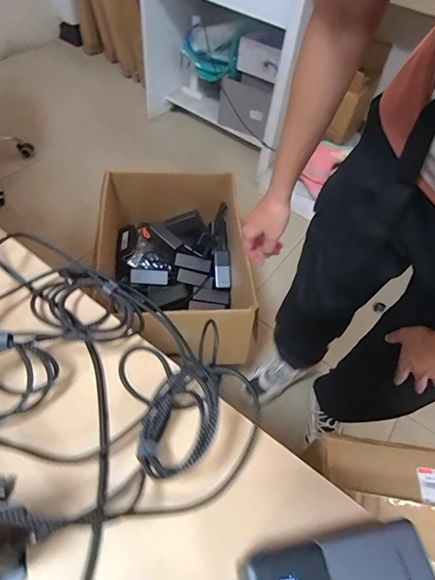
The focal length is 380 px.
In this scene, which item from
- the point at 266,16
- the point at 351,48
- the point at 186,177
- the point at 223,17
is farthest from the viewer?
the point at 223,17

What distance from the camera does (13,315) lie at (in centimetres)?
41.3

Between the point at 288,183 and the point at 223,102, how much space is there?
1412 mm

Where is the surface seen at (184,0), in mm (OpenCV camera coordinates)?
(-146, -1297, 1682)

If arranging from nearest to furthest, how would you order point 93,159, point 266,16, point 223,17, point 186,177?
point 186,177 → point 266,16 → point 223,17 → point 93,159

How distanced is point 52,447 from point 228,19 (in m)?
1.817

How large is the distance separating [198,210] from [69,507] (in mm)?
1126

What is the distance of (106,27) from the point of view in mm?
2139

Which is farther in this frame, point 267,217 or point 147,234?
point 147,234

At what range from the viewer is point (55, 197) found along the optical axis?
5.934 feet

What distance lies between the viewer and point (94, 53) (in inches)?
95.51

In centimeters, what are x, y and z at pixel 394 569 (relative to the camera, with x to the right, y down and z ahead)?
(12.3, 19.3, 26.0)

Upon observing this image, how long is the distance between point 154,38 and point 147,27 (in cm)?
5.2

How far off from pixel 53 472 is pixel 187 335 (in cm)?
64.8

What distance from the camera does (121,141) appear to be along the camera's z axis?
1990mm

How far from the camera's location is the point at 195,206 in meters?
1.322

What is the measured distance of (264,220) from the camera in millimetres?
618

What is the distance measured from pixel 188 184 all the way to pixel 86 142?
0.967 m

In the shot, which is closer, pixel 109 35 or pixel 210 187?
pixel 210 187

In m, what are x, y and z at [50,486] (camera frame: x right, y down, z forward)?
(-0.139, 0.164, 0.314)

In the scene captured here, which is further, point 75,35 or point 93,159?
point 75,35

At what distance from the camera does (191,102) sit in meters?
1.990

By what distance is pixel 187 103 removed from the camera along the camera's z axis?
1.993m
